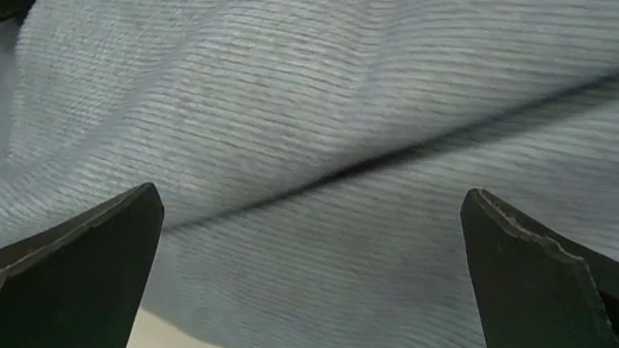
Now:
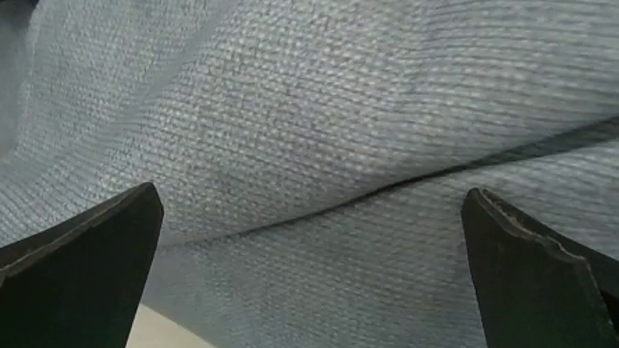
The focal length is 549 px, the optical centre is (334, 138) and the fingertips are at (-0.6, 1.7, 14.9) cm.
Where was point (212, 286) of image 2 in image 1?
[187, 280]
